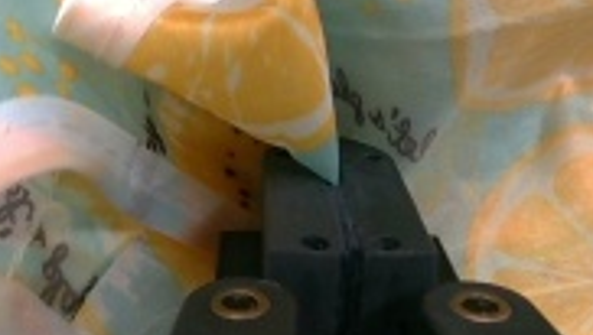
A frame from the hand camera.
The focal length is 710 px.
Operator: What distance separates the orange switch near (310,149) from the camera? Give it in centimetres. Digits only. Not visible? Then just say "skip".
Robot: skip
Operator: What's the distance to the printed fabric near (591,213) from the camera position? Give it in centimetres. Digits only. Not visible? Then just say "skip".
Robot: 12.1
